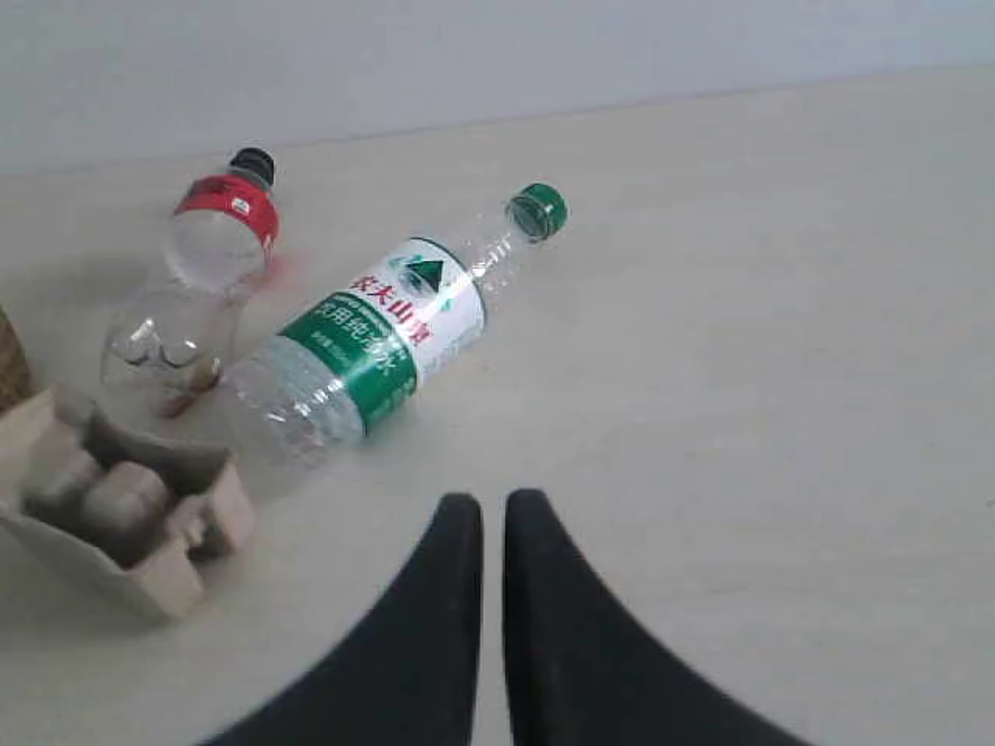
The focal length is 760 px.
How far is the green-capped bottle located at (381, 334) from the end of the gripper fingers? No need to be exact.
10 in

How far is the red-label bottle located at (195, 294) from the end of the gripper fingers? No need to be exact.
15 in

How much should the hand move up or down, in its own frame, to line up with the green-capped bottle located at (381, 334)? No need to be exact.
down 2 in

